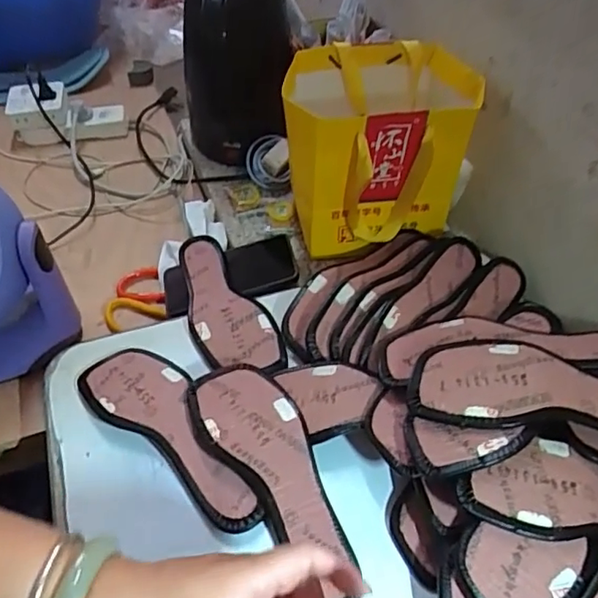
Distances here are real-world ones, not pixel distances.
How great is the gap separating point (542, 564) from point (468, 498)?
66 millimetres

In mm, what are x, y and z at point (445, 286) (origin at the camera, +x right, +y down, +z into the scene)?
(159, -13, 618)

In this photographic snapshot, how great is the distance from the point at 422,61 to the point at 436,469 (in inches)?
19.72

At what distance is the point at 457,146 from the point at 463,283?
154 millimetres

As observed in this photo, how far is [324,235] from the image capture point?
27.36 inches

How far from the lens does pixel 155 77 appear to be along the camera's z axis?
106.1 cm

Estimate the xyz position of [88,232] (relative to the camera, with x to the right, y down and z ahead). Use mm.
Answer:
(-288, -92, 782)

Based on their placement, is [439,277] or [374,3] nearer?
[439,277]

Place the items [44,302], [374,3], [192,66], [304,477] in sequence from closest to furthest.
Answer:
[304,477] < [44,302] < [374,3] < [192,66]

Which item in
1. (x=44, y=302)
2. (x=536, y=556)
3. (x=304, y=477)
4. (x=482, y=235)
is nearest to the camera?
(x=536, y=556)

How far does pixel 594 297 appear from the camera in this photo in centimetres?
55.9

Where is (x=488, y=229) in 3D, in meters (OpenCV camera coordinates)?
(0.235, -0.086, 0.707)

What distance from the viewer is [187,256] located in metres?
0.694

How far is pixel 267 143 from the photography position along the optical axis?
0.787 m

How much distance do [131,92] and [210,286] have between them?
54.8 centimetres

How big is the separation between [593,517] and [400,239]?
1.196 ft

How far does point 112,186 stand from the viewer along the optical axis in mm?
842

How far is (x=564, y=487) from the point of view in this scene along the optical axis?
432mm

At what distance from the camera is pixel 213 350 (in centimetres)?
58.8

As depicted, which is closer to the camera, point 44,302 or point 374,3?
point 44,302

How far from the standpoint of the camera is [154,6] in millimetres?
1238

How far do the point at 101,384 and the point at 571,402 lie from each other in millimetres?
418

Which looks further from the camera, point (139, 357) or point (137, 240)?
point (137, 240)
